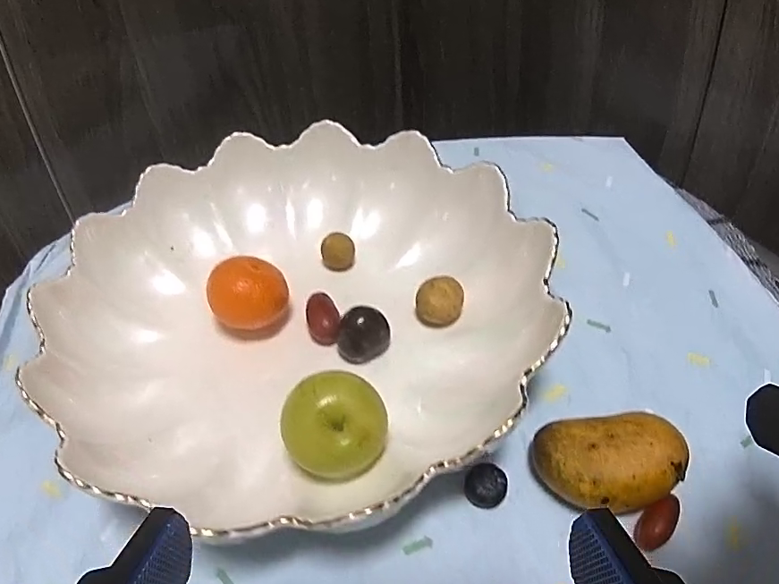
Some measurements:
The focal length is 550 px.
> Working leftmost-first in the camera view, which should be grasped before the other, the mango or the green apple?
the green apple
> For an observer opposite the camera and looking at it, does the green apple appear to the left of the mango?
no
